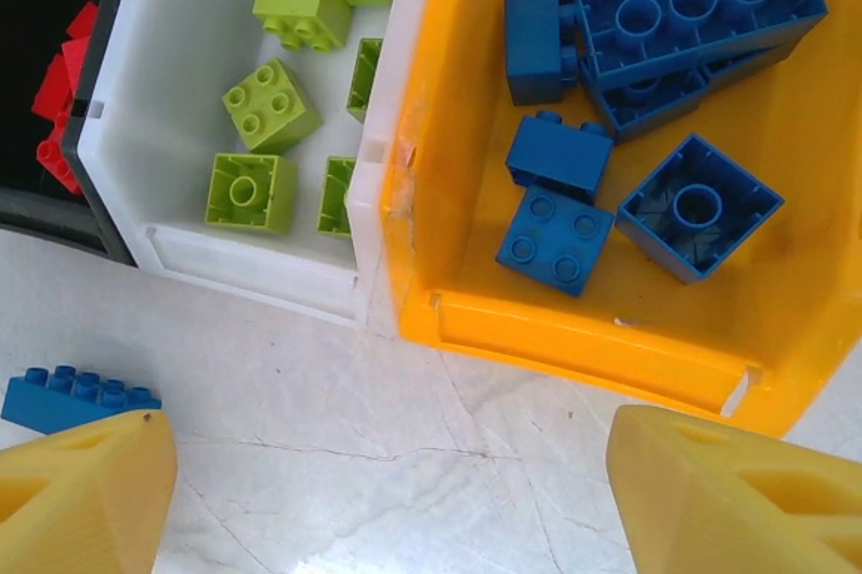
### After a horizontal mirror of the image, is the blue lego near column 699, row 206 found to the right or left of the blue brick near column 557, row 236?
left

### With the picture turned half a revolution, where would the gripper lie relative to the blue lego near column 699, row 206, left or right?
right

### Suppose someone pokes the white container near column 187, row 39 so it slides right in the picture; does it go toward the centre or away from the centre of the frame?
toward the centre

